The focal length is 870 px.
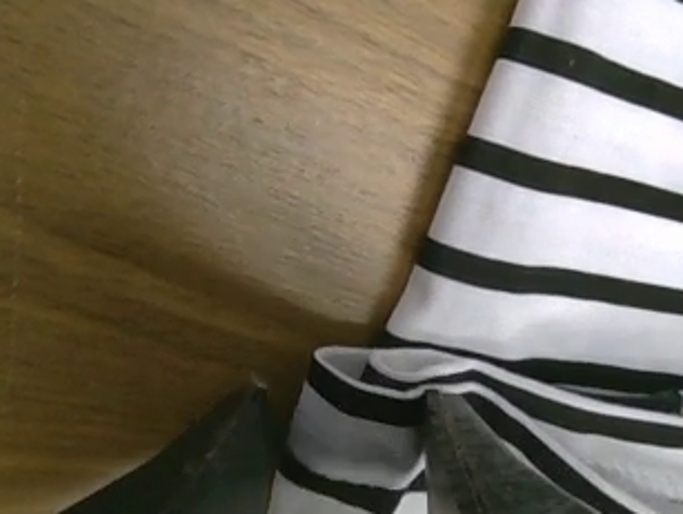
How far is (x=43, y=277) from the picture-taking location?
0.430 ft

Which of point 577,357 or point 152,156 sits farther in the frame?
point 577,357

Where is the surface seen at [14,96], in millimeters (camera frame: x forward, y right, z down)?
(123, -45, -22)

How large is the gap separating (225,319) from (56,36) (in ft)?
0.163

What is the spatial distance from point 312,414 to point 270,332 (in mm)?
16

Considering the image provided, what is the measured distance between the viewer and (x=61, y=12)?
122mm

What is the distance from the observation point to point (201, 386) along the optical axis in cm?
14.6

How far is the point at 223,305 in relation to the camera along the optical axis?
14.3 cm

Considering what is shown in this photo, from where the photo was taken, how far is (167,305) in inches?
5.49

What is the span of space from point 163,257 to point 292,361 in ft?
0.097

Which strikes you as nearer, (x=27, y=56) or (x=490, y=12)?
(x=27, y=56)

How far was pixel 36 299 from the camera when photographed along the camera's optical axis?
0.132m

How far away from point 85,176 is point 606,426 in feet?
0.340

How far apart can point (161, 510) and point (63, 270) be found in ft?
0.174

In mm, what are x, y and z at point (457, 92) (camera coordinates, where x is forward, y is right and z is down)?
(146, 19, -27)

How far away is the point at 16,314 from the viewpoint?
0.431ft

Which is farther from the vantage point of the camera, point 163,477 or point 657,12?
point 657,12

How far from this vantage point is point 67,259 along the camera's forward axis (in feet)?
0.432

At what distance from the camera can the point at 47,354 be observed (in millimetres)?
135

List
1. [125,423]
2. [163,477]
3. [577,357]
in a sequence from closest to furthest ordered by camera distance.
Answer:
[163,477], [125,423], [577,357]

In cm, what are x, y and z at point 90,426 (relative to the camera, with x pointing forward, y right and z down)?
(14.0, -4.0, 2.7)

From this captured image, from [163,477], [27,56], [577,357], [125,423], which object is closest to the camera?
[163,477]

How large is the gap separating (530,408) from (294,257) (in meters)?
0.053
